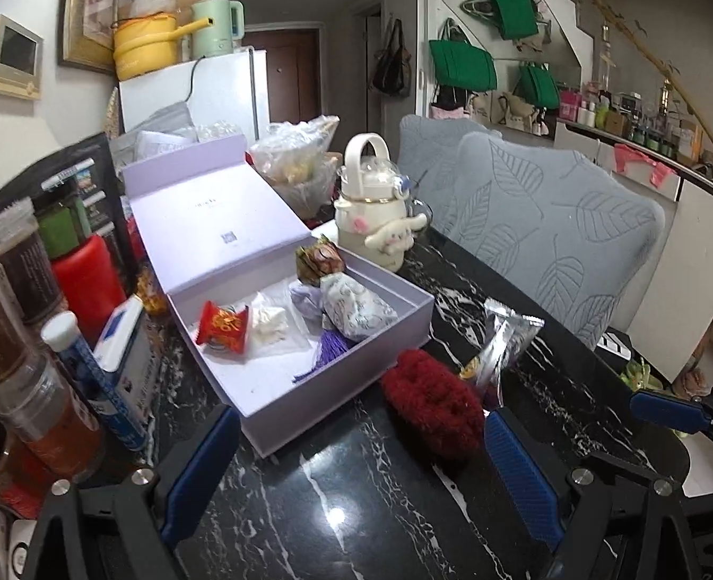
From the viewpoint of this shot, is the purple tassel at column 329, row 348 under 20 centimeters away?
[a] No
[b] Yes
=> [a]
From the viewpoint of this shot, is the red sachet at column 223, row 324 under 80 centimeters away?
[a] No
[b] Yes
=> [b]
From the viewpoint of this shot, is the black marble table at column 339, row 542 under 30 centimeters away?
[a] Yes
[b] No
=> [a]
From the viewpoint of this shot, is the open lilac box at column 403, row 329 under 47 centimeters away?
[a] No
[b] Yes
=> [b]
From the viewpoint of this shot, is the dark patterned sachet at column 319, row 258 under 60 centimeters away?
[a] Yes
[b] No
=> [a]
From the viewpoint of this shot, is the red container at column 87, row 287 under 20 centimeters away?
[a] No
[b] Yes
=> [a]
